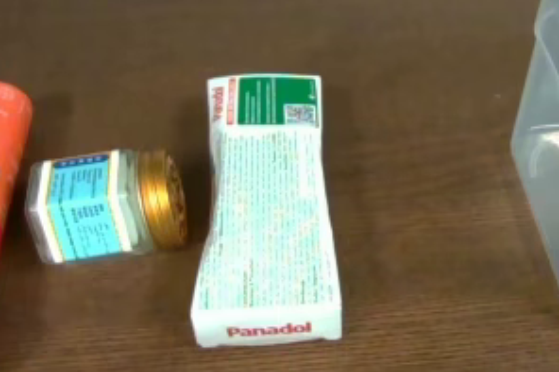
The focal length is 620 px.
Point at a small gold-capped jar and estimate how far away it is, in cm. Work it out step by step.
Location: (104, 195)
Edge pixels: (26, 213), (182, 195)
Size in the image = √((182 - 26)² + (213 - 195)²) = 157 px
True size ≈ 5.5 cm
Depth = focal length · true size / size in the image = 620 · 5.5 / 157 = 21.7 cm
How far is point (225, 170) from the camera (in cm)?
24.0
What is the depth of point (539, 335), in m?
0.232
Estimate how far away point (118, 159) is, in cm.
22.9
